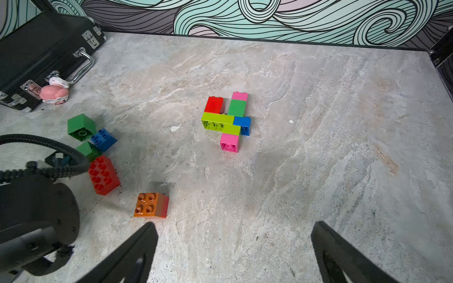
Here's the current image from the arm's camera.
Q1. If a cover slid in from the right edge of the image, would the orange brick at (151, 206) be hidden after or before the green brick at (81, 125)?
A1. before

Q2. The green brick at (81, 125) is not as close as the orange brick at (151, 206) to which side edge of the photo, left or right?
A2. right

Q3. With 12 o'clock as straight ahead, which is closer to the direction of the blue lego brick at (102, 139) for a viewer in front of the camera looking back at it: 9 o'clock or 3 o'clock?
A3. 3 o'clock

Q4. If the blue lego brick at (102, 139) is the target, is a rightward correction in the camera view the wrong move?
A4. yes

